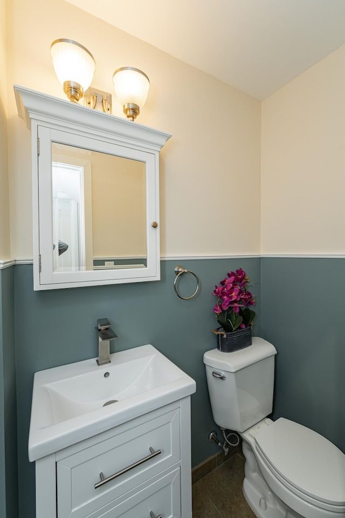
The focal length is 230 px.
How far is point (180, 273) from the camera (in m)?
1.287
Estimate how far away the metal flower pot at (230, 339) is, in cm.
134.8
